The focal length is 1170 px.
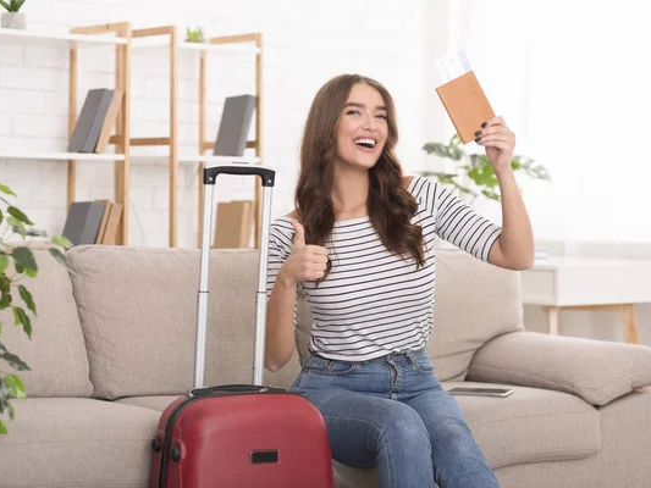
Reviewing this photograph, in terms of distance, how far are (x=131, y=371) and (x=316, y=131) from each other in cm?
73

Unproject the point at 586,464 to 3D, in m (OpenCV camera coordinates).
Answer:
(0.66, 0.55, 2.92)

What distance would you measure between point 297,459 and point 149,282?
0.83 m

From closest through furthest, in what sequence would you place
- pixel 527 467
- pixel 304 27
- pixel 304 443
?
pixel 304 443, pixel 527 467, pixel 304 27

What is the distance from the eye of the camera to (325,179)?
2602 mm

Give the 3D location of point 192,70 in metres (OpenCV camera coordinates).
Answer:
(-0.55, -0.72, 4.80)

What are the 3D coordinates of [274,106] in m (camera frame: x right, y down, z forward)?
(-0.22, -0.59, 5.01)

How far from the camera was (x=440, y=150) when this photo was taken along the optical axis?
452 cm

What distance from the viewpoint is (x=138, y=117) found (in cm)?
466

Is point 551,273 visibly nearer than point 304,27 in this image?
Yes

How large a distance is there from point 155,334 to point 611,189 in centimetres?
216

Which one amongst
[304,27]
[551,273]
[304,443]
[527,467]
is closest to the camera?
[304,443]

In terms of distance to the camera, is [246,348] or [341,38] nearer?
[246,348]

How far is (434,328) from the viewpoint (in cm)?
319

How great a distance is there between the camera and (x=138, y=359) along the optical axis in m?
2.79

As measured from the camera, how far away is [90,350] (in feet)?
9.15

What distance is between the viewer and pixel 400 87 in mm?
5322

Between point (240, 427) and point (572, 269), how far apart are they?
78.4 inches

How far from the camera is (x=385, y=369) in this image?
2448mm

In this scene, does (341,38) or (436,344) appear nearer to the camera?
(436,344)

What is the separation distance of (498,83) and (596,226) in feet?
2.50

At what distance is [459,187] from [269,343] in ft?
6.94

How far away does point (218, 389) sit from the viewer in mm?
2273
